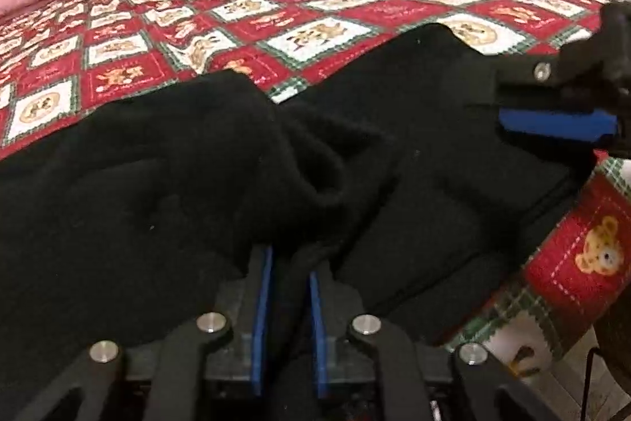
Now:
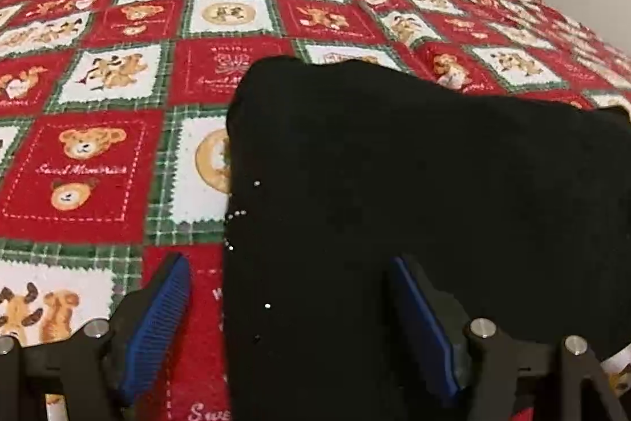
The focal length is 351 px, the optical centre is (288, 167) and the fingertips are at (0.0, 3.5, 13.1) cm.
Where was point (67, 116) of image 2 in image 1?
out of view
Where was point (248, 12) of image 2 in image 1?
[54, 99]
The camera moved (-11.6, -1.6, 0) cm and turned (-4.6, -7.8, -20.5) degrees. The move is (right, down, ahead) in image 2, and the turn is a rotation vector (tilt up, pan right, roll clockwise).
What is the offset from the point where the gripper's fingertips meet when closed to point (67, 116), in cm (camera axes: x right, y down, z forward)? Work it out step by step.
In image 1: out of view, so can't triangulate
Depth ≈ 19.2 cm
Right of the camera ≈ -14.3 cm
Down from the camera ≈ -3.2 cm
From the fingertips = (right, down, depth) − fingertips = (-14.3, -3.2, 19.2) − (0.0, 3.5, 13.1) = (-14.3, -6.7, 6.1) cm
Between the fingers? no
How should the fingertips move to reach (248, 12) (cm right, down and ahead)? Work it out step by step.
In image 1: (54, 99)
Lens distortion: too large to triangulate
Depth ≈ 31.4 cm
Right of the camera ≈ -3.9 cm
Down from the camera ≈ -14.9 cm
From the fingertips = (right, down, depth) − fingertips = (-3.9, -14.9, 31.4) − (0.0, 3.5, 13.1) = (-3.9, -18.4, 18.3) cm
Between the fingers? no
